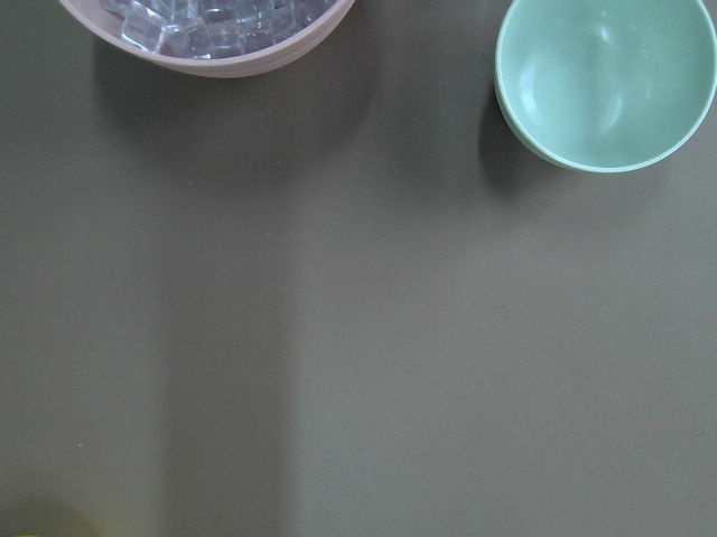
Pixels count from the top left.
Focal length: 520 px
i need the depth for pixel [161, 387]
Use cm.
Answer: approx. 37.1 cm
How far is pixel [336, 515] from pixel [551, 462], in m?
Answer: approx. 0.160 m
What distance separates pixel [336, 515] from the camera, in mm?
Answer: approx. 373 mm
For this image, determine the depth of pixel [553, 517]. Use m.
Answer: approx. 0.374 m
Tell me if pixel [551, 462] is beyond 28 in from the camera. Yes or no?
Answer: no
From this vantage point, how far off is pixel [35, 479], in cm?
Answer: approx. 37.0 cm
